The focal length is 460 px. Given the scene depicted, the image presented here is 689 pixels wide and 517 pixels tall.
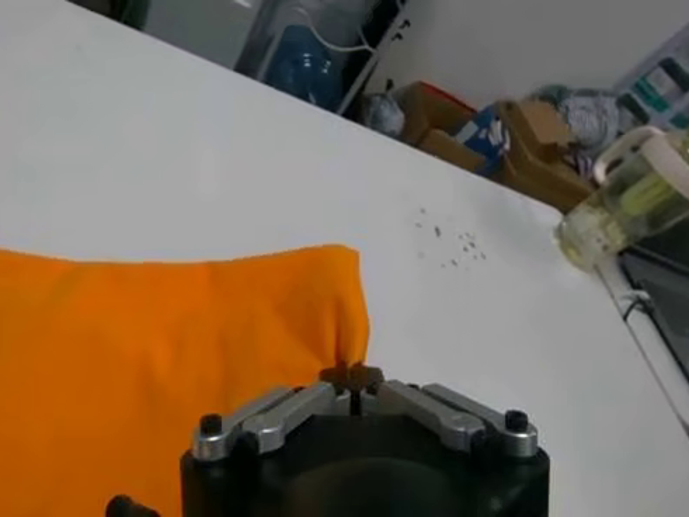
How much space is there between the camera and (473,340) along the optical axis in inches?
18.14

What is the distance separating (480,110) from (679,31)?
87.4 cm

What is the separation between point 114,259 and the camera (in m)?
0.303

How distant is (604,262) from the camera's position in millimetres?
755

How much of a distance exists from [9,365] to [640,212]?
688 mm

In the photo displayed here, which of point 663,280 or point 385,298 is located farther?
point 663,280

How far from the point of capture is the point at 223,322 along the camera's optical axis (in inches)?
11.97

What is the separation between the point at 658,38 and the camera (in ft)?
6.853

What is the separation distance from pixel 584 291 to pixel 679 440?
0.682ft

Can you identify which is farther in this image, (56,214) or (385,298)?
(385,298)

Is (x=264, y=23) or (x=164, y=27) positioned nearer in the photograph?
(x=164, y=27)

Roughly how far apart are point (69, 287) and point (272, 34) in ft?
5.172

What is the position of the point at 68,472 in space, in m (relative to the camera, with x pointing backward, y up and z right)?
(-0.222, -0.107, -0.138)

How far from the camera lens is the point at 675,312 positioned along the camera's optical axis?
0.747m

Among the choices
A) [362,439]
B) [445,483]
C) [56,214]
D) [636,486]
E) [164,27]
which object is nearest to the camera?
[445,483]

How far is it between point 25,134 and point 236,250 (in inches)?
6.74

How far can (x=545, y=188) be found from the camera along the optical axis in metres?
2.081

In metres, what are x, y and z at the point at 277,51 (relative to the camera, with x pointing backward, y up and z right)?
(-1.633, 0.735, -0.242)

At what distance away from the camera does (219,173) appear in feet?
1.327

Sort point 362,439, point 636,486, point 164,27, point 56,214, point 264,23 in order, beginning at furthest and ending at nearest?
point 264,23, point 164,27, point 636,486, point 56,214, point 362,439

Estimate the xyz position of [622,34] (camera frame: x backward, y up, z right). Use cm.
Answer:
(-204.8, 97.5, 121.0)

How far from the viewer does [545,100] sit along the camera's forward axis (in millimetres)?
2233

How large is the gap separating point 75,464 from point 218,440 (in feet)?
0.415
